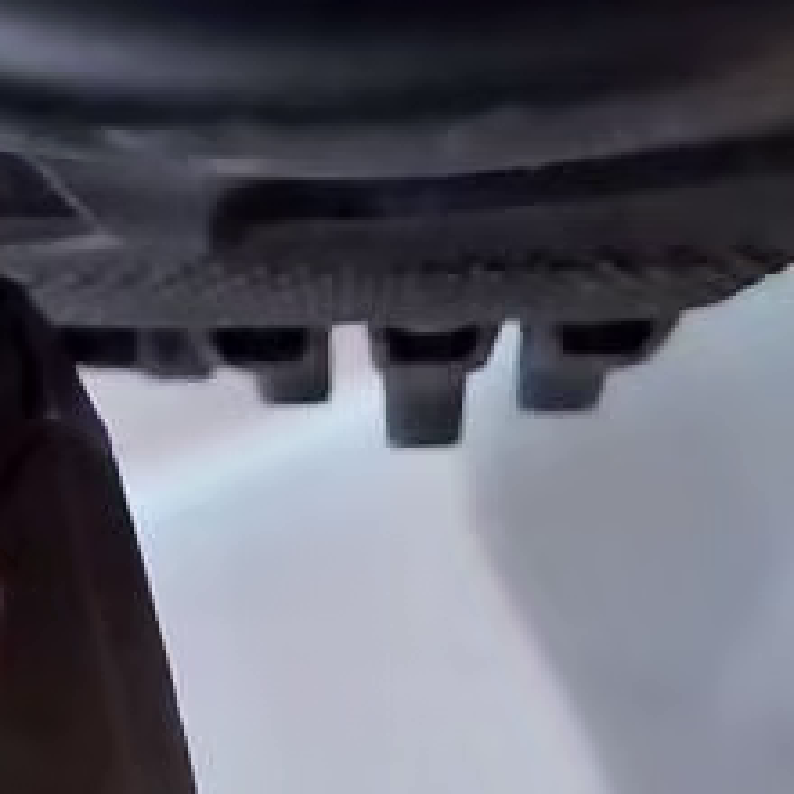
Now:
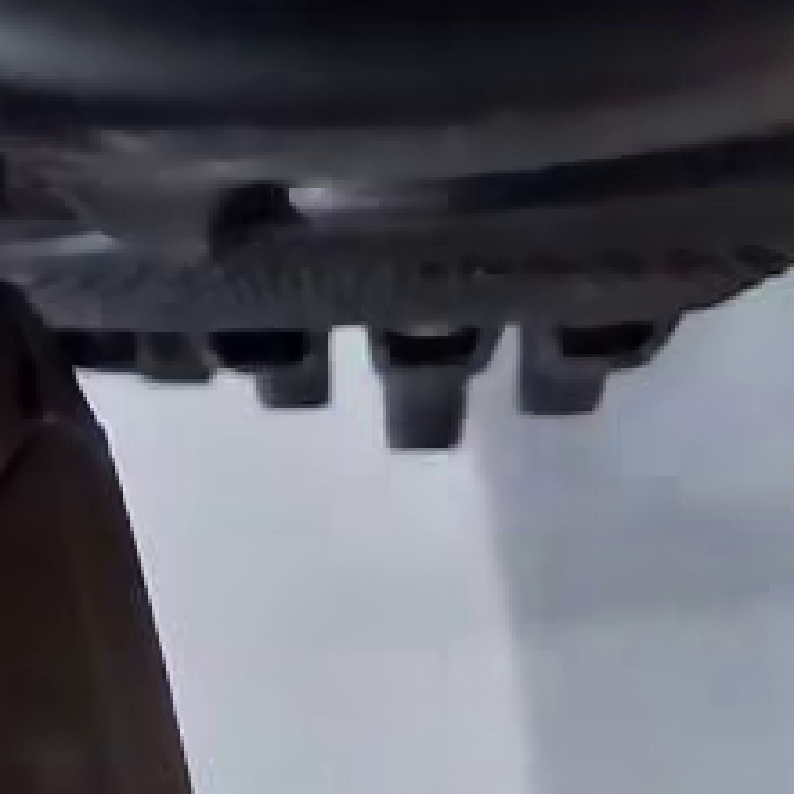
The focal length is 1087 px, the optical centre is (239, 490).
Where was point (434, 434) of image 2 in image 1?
on the gripper
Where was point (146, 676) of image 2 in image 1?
on the gripper
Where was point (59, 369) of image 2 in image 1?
on the gripper
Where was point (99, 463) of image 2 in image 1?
on the gripper
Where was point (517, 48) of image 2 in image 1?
on the gripper
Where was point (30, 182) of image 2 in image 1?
on the gripper
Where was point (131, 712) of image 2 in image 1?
on the gripper
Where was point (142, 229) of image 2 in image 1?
on the gripper
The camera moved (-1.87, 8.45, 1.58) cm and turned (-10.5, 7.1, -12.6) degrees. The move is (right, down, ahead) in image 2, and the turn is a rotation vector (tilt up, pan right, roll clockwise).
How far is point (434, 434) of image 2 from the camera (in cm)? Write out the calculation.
Same point in image 1: it moves with the camera, so can't triangulate
Depth by eye ≈ 12.2 cm
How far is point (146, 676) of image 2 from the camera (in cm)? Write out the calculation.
Same point in image 1: it moves with the camera, so can't triangulate
Depth by eye ≈ 8.3 cm
